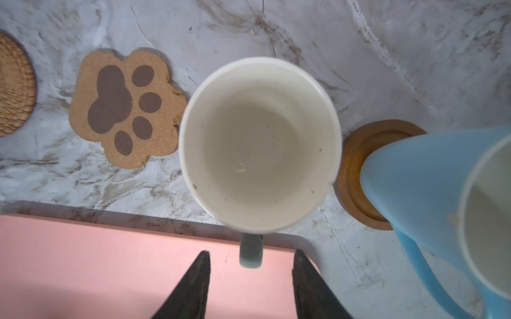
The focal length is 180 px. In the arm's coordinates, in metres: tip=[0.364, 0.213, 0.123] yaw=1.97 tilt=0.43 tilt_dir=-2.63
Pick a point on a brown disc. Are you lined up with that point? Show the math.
Brown disc: pixel (376, 134)
Going straight down, the gripper lands at: (250, 248)
Offset right in the image ≈ 0.126 m
Offset up in the image ≈ 0.070 m
Image right, in the arm's axes = (cos(yaw), sin(yaw)) = (cos(1.97), sin(1.97)) = (-0.389, 0.921)
Image up, in the arm's axes = (-sin(yaw), cos(yaw)) = (-0.921, -0.389)
Move = offset right × image right + offset up × image up = 0.126 × (-0.389, 0.921) + 0.070 × (-0.921, -0.389) = (-0.113, 0.089) m
New position = tip + move = (0.364, 0.213) + (-0.113, 0.089) = (0.251, 0.302) m
Length of the move = √((-0.113)² + 0.089²) = 0.144 m
Lined up (within 0.02 m)? 0.144 ≥ 0.02, so no
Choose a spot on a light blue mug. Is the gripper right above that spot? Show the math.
Light blue mug: pixel (435, 181)
Going straight down, the gripper lands at: (250, 248)
Offset right in the image ≈ 0.102 m
Offset up in the image ≈ 0.038 m
Image right, in the arm's axes = (cos(yaw), sin(yaw)) = (cos(1.97), sin(1.97)) = (-0.389, 0.921)
Image up, in the arm's axes = (-sin(yaw), cos(yaw)) = (-0.921, -0.389)
Move = offset right × image right + offset up × image up = 0.102 × (-0.389, 0.921) + 0.038 × (-0.921, -0.389) = (-0.075, 0.079) m
New position = tip + move = (0.364, 0.213) + (-0.075, 0.079) = (0.289, 0.292) m
Length of the move = √((-0.075)² + 0.079²) = 0.109 m
Lined up (within 0.02 m)? 0.109 ≥ 0.02, so no
